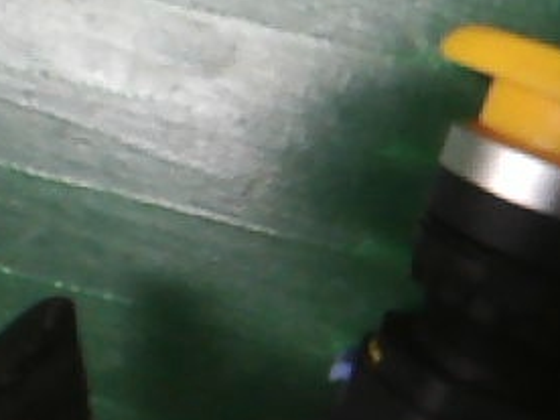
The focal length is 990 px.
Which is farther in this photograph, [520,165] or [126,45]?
[126,45]

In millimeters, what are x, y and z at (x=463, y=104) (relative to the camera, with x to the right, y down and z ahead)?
(25, -14, 133)

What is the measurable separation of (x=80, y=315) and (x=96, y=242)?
0.034 feet

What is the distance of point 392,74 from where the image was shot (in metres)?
0.134

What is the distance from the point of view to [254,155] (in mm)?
137

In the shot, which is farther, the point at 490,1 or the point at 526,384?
the point at 490,1

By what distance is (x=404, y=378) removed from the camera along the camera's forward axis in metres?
0.105

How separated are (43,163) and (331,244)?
0.041 m

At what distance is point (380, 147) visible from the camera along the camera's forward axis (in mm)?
135

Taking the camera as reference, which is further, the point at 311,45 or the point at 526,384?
the point at 311,45

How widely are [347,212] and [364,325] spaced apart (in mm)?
15

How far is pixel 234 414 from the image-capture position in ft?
0.462

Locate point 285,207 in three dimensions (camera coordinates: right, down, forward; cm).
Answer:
(0.1, 0.0, 13.7)

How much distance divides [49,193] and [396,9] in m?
0.054

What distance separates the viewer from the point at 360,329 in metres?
0.137

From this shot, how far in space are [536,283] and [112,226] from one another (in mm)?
63

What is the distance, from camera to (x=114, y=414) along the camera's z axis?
14.3 cm

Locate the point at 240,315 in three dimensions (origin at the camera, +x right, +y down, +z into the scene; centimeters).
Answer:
(-0.5, 1.4, 13.9)

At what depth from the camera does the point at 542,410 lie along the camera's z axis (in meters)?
0.101

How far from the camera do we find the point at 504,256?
102 millimetres
